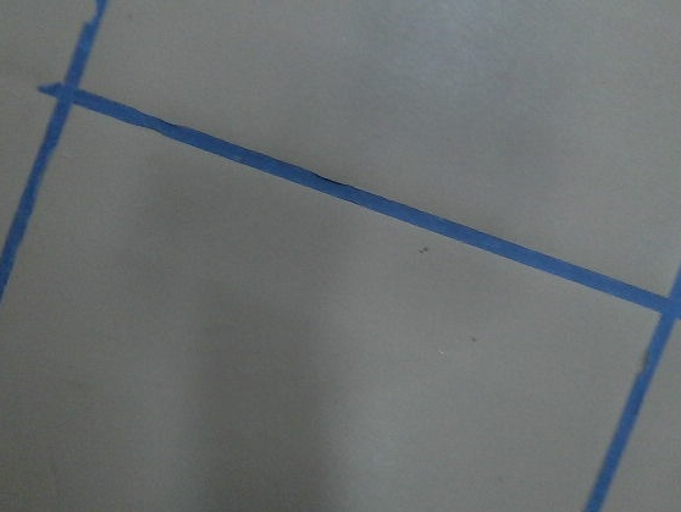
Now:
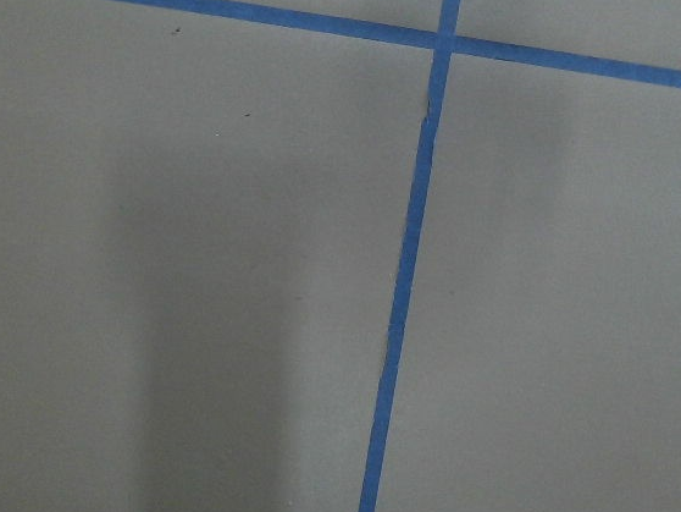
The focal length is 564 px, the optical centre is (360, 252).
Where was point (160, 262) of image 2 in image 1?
[363, 460]
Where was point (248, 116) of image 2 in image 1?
[475, 340]
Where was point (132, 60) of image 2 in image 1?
[376, 268]
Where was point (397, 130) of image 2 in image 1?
[612, 379]
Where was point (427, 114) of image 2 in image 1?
[643, 370]
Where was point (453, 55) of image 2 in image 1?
[678, 321]
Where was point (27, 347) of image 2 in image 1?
out of view
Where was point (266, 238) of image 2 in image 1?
[468, 457]
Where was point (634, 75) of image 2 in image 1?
out of view
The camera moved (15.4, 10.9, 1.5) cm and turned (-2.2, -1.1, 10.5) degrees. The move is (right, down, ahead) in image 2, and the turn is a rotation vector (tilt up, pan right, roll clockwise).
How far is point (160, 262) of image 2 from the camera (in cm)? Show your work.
In image 1: (363, 460)
Lens distortion: small
With the camera's turn undone = (363, 460) rotated by (2.2, 1.1, -10.5) degrees = (409, 431)
Shift in x = 409 - 160 = 249 px
Pixels from centre = 409 - 360 = 49 px
Depth = (focal length * move right - pixels from centre * move ahead) / shift = (564 * 15.4 - 49 * 1.5) / 249 = (8685.6 - 73.5) / 249 = 8612.1 / 249 = 34.6 cm
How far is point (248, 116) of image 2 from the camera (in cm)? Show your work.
In image 1: (475, 340)
Lens distortion: small
With the camera's turn undone = (475, 340) rotated by (2.2, 1.1, -10.5) degrees = (498, 295)
Shift in x = 498 - 248 = 250 px
Pixels from centre = 498 - 360 = 138 px
Depth = (focal length * move right - pixels from centre * move ahead) / shift = (564 * 15.4 - 138 * 1.5) / 250 = (8685.6 - 207) / 250 = 8478.6 / 250 = 33.9 cm
